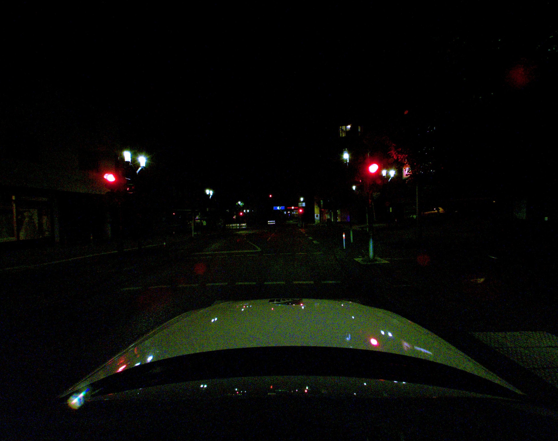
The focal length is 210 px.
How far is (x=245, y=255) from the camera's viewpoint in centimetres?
899

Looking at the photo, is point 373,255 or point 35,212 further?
point 35,212

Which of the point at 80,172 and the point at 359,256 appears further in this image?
the point at 80,172

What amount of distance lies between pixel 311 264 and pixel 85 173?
17.1m

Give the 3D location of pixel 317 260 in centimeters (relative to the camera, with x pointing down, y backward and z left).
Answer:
(147, -758, -125)

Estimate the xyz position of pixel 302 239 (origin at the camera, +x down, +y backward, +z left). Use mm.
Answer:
(1450, -14830, -1378)

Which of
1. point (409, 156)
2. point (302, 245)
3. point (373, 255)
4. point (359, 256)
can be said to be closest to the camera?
point (409, 156)

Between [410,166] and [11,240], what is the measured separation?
20.0 metres

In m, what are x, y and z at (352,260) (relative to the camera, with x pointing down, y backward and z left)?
(1.39, -7.17, -2.40)

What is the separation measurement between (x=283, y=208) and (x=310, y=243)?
5034 cm

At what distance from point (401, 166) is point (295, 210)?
57.8 metres

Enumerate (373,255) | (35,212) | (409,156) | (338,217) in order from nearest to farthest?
(409,156) → (373,255) → (35,212) → (338,217)

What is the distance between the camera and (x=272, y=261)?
7527mm

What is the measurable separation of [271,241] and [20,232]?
1406cm

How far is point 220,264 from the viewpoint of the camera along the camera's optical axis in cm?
744

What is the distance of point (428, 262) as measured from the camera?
633 cm

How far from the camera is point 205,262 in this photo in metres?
8.09

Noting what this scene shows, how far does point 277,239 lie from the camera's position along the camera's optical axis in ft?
52.8

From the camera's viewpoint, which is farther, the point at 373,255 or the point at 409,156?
the point at 373,255

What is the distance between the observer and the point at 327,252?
361 inches

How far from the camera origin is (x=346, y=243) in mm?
11504

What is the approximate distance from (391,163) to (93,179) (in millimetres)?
18985

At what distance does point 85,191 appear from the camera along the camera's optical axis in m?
14.4
